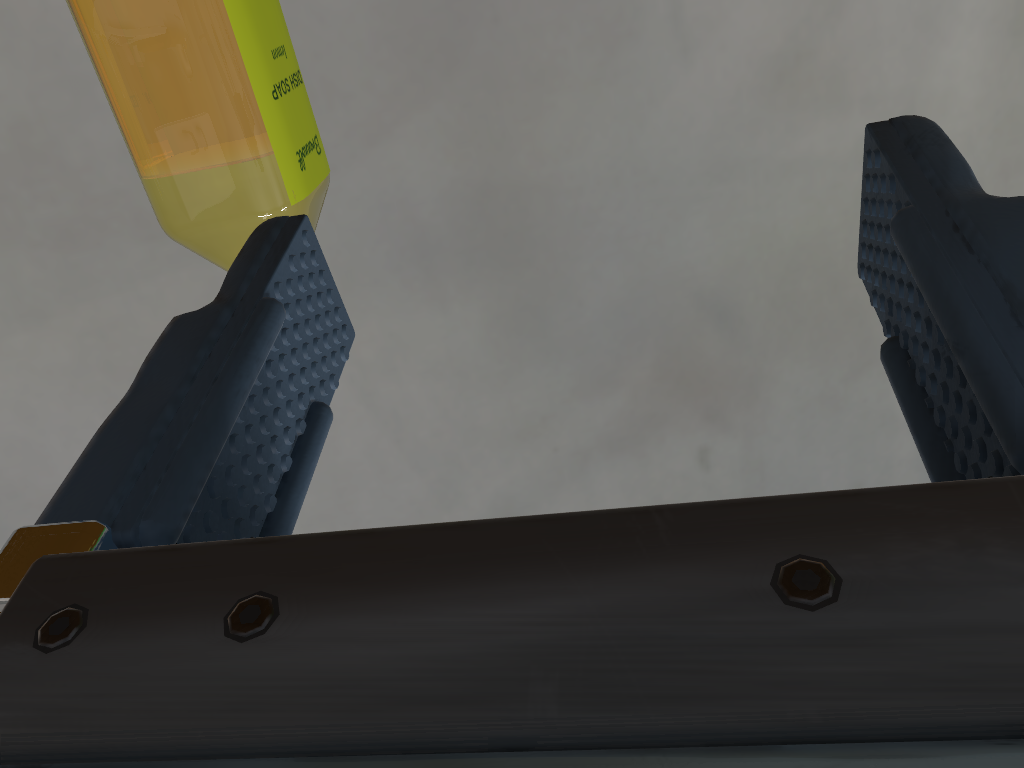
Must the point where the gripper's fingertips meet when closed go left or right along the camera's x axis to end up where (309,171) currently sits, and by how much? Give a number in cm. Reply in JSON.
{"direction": "left", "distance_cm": 8.9}

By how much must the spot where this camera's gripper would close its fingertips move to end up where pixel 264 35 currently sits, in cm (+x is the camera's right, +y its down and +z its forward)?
(-9.8, -9.5, 14.0)

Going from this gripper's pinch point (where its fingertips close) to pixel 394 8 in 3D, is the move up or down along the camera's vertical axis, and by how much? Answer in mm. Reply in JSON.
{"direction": "up", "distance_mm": 209}

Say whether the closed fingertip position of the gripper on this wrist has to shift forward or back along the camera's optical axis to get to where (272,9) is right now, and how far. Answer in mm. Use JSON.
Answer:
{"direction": "forward", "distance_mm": 150}

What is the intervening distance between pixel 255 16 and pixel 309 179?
0.06 m

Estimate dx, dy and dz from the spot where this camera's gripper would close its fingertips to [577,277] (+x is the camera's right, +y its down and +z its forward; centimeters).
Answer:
(3.7, -5.5, 48.4)

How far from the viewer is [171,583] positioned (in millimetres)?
73

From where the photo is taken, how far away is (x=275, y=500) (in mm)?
127

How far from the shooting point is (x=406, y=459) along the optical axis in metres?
0.67

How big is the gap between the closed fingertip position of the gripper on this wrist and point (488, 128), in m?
0.45

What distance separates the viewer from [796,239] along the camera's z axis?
66.5 cm

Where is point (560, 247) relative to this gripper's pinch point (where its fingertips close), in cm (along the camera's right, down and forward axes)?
(2.4, -7.5, 47.0)

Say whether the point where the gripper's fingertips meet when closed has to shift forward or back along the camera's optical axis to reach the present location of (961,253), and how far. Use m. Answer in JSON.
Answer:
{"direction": "back", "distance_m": 0.049}

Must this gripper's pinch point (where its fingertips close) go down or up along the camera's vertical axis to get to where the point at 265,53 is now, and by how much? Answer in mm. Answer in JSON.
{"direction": "up", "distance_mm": 89}

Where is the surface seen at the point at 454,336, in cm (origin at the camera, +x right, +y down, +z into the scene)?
(-4.3, -3.6, 63.3)

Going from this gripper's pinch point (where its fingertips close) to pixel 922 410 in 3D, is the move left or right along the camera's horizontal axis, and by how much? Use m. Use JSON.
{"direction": "right", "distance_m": 0.043}

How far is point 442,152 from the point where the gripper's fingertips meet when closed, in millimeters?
444

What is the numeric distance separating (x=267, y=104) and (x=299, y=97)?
2.8 centimetres

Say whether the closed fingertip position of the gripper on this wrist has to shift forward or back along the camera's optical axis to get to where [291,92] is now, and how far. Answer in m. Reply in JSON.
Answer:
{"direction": "forward", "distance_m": 0.157}
